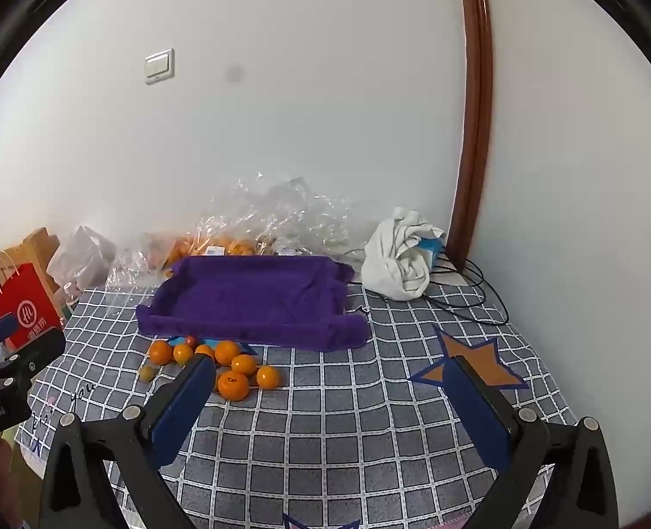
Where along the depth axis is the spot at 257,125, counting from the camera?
22.1 in
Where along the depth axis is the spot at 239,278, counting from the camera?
21.4 in
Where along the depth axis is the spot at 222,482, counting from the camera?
8.2 in
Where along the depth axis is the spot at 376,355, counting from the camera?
14.7 in
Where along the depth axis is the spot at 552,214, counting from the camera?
14.0 in
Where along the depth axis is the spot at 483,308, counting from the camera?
18.7 in
